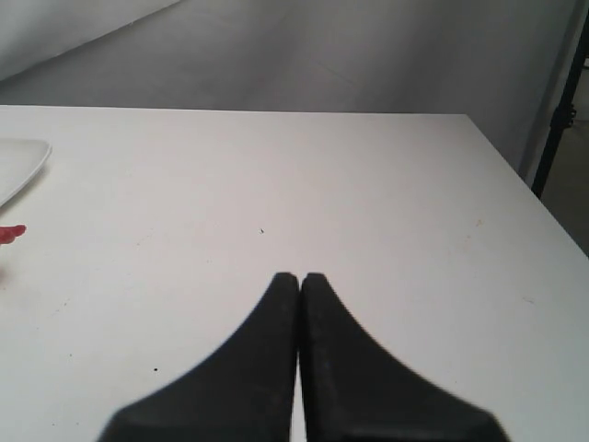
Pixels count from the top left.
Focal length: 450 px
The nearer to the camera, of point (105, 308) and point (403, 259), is point (105, 308).
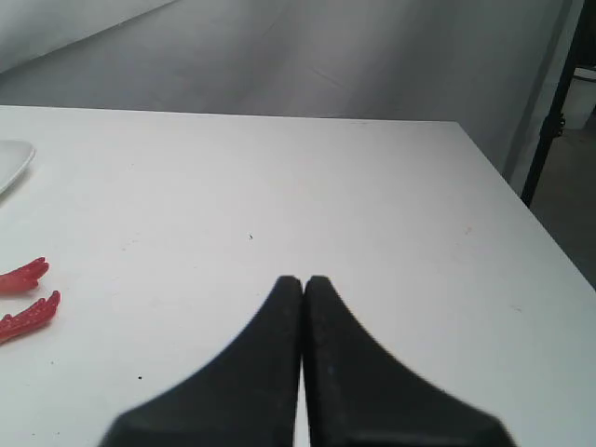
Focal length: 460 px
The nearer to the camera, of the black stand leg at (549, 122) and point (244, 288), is point (244, 288).
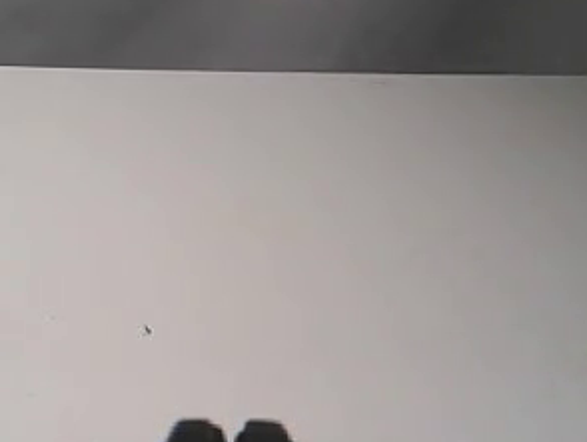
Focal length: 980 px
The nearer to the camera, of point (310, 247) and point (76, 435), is point (76, 435).
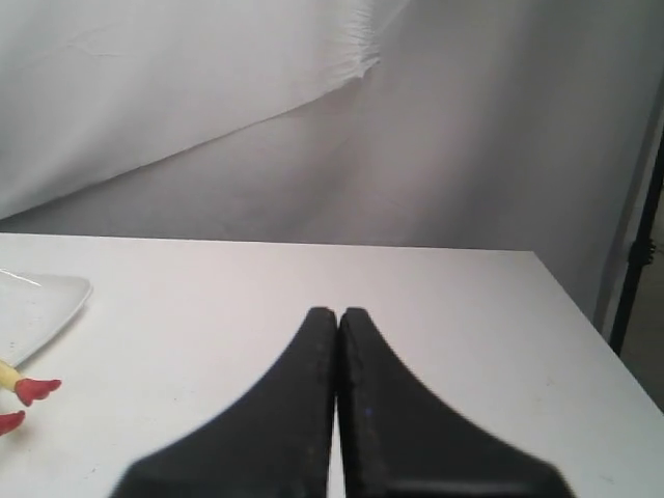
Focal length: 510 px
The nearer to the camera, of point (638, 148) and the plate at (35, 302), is the plate at (35, 302).
